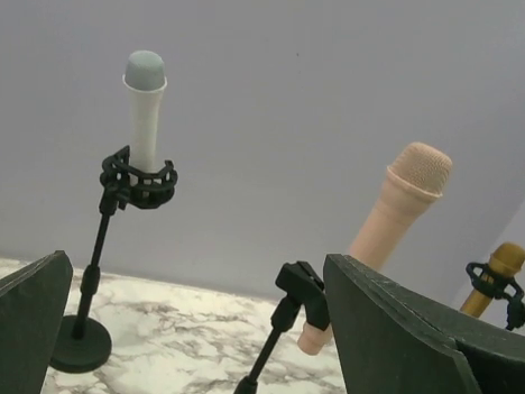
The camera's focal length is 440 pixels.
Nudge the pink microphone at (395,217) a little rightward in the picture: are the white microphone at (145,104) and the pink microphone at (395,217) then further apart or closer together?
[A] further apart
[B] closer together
[A] further apart
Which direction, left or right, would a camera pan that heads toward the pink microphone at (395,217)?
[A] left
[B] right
[B] right
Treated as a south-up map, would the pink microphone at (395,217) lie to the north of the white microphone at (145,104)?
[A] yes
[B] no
[A] yes
